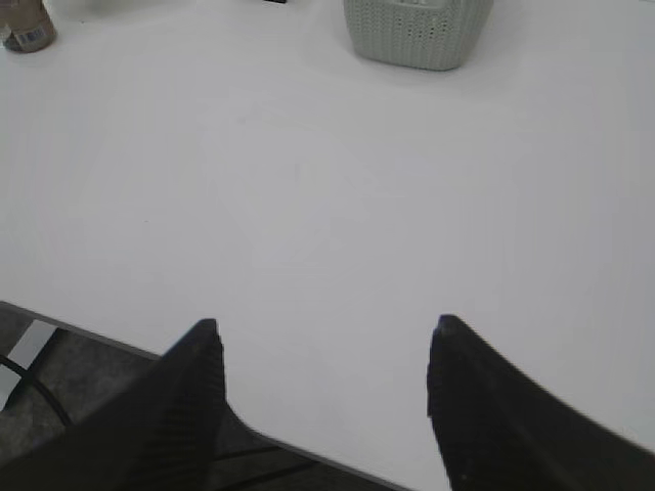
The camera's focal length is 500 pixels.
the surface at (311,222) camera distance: 40.9cm
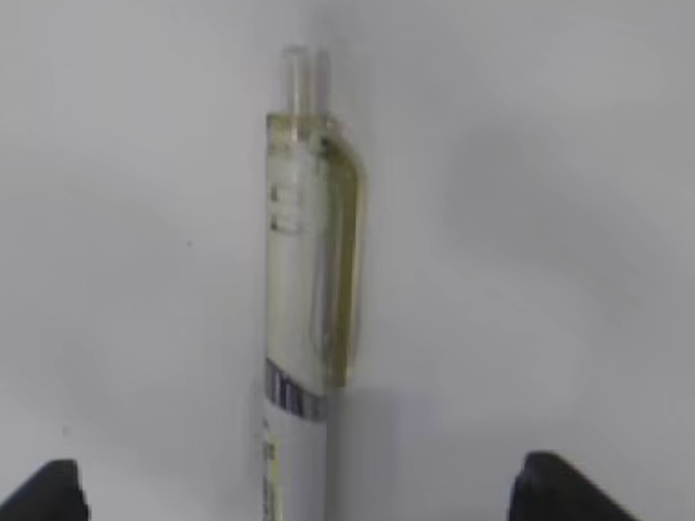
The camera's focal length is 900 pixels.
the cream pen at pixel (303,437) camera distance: 16.0cm
